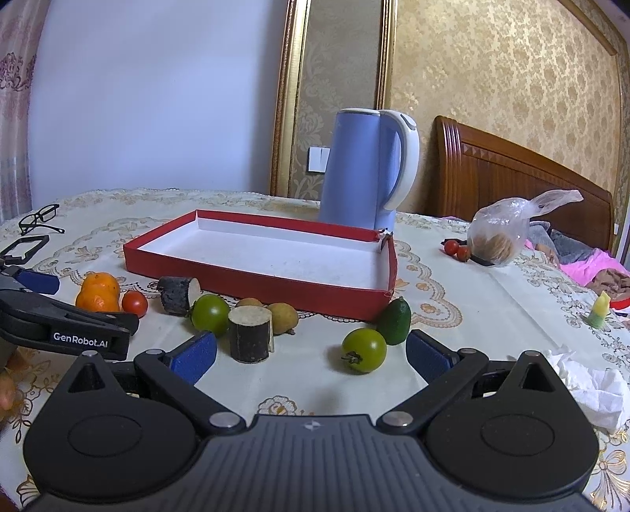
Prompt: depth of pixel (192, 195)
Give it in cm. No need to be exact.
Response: 73 cm

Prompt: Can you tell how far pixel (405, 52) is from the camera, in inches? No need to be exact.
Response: 36 in

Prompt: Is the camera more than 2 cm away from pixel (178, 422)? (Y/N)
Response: Y

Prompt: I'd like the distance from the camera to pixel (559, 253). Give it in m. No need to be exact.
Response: 1.09 m

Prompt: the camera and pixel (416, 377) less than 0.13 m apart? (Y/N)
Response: N

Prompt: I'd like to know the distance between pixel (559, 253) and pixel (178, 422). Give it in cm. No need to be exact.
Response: 165 cm

